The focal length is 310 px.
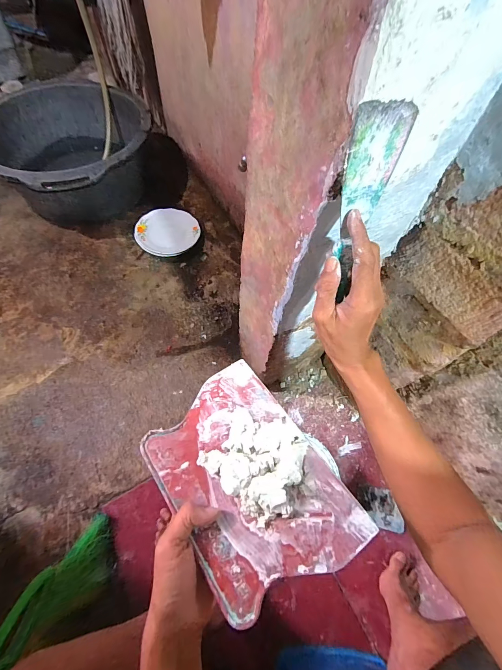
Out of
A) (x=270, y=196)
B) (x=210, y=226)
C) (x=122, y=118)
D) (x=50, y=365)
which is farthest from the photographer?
(x=122, y=118)

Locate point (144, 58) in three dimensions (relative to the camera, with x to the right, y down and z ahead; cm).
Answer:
(-39.2, -101.6, 114.6)

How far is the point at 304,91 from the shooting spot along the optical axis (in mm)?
251

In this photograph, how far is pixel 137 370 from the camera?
0.82 m

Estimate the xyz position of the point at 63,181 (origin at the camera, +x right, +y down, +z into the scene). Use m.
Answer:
(-0.556, -0.453, 0.920)

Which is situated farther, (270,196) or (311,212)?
(270,196)

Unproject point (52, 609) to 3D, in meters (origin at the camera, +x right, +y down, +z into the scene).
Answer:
(-0.318, 0.440, 0.500)

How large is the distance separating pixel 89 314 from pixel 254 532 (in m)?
0.84

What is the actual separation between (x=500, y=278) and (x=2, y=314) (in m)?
1.18

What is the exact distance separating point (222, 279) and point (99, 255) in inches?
17.64

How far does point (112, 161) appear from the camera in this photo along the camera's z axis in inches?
37.61

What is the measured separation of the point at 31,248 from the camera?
106.6 centimetres

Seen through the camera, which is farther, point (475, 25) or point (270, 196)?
point (270, 196)

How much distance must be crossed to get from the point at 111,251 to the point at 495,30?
1103 millimetres

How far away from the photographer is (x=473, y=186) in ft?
1.11

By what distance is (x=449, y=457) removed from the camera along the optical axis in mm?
637

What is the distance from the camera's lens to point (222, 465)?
29.7 cm

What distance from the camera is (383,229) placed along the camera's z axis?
37.4 cm

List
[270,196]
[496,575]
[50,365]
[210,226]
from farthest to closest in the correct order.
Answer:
[210,226], [50,365], [270,196], [496,575]

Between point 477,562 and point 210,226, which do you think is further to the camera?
point 210,226

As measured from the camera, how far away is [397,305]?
1.692 ft

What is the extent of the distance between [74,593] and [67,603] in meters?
0.01

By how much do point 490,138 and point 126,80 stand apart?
52.64 inches
